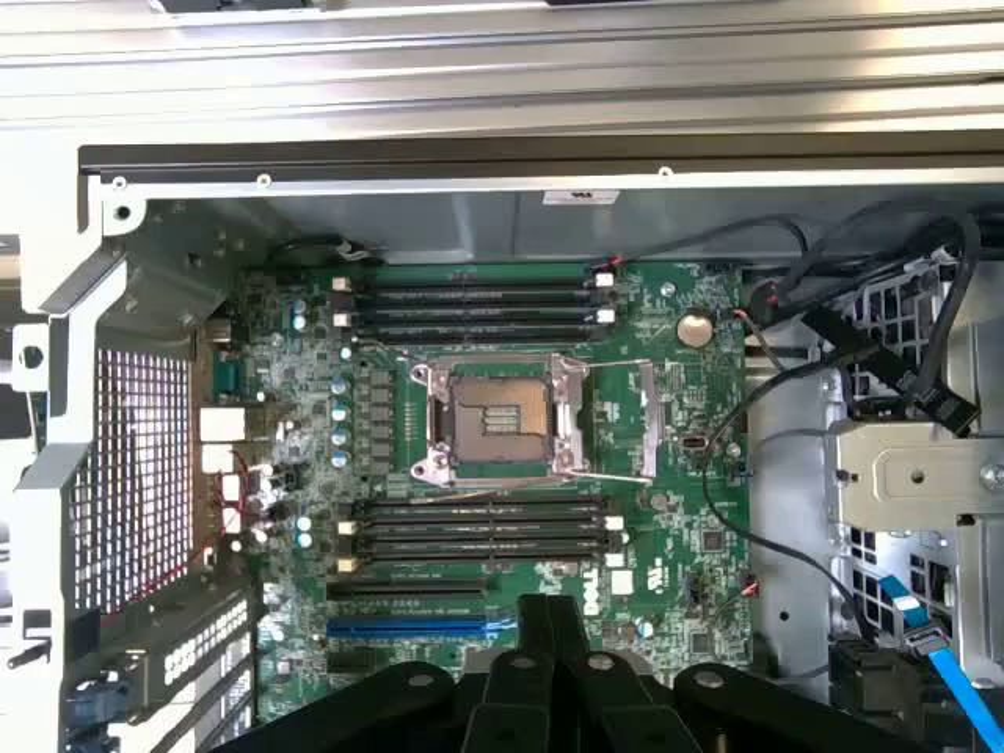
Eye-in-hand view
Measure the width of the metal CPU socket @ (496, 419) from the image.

8 cm

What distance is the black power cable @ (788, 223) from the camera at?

27 cm

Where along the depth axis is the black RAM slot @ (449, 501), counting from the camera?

35 cm

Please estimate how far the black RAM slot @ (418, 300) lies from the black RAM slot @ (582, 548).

17 cm

